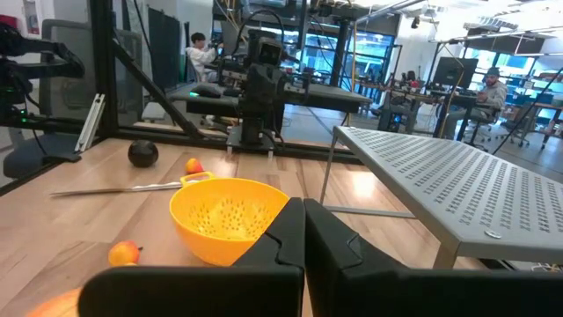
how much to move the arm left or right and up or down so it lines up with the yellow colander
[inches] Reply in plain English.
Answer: Getting the TCP in line with the yellow colander takes 3 in to the left and 6 in down.
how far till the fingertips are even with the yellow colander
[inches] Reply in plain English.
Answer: Looking down the gripper's axis, the fingertips are behind the yellow colander by 10 in.
